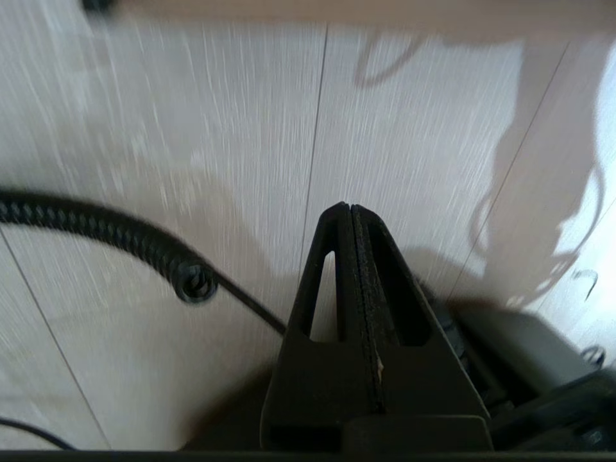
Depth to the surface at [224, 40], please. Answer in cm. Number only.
24
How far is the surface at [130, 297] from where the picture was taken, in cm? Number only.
33
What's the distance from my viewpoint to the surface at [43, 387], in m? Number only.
0.35
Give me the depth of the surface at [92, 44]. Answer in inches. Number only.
8
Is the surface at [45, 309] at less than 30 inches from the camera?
yes
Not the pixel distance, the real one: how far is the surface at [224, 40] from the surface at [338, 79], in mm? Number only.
80
